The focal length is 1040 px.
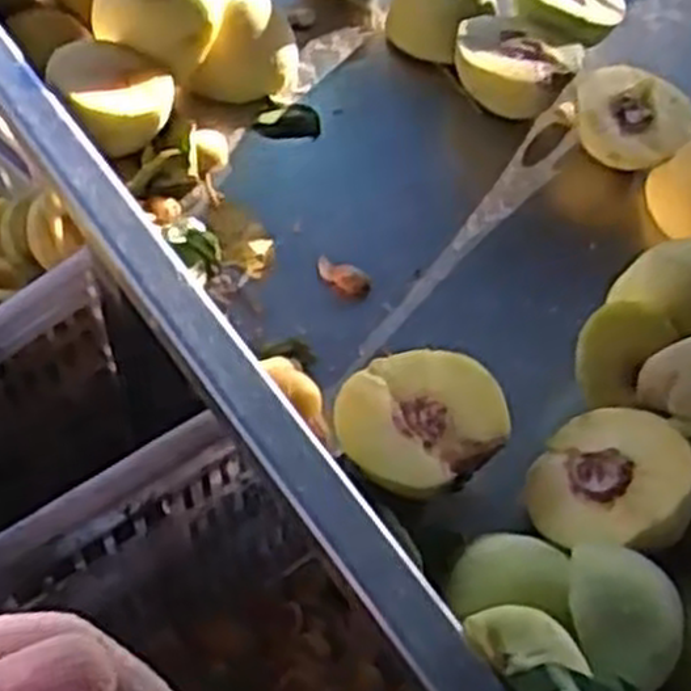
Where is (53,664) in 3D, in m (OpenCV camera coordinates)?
(-0.060, 0.065, 0.206)

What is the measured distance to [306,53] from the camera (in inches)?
23.00

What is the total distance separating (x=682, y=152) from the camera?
1.702 ft

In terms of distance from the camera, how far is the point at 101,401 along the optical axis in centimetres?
74.2

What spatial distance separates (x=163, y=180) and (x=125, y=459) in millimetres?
153

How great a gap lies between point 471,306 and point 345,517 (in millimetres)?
163

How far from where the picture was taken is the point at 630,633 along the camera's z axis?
0.335 metres

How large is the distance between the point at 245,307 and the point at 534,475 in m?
0.151

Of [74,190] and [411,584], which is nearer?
[411,584]

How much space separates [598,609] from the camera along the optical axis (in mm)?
336

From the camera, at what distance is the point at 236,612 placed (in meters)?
0.695

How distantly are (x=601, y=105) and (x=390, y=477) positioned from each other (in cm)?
24.3

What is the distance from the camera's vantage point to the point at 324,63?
58.5cm

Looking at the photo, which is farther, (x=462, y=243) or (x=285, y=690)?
(x=285, y=690)

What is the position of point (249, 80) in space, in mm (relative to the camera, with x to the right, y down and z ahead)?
(-50, -138, 551)

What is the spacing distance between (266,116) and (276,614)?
0.343 meters

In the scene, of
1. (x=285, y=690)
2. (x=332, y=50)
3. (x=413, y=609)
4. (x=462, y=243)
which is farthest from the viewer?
(x=285, y=690)

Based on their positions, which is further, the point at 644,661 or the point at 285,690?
the point at 285,690

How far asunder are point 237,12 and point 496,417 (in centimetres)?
26.8

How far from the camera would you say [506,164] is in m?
0.542

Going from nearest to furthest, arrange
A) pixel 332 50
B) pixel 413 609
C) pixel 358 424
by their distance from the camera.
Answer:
pixel 413 609, pixel 358 424, pixel 332 50

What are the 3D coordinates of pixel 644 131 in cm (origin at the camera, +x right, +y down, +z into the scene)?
(14.8, -10.5, 53.1)

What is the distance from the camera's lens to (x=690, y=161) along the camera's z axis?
0.516 meters
